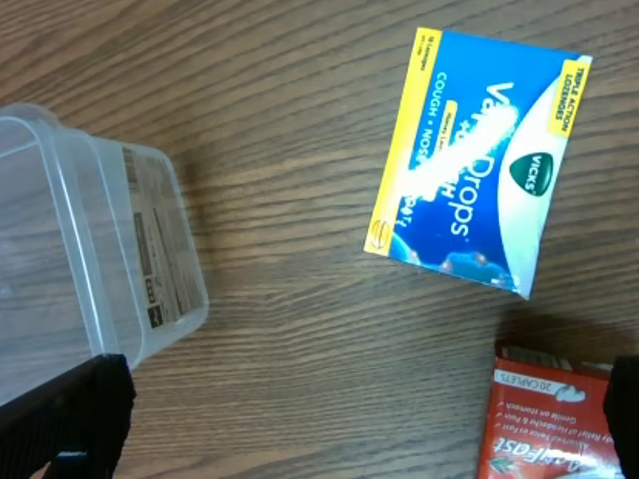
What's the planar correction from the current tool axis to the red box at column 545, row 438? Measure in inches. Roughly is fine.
right: 3; down: 5
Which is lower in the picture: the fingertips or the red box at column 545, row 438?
the red box at column 545, row 438
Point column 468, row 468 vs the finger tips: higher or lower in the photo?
lower
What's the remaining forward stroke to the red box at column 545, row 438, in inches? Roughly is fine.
3
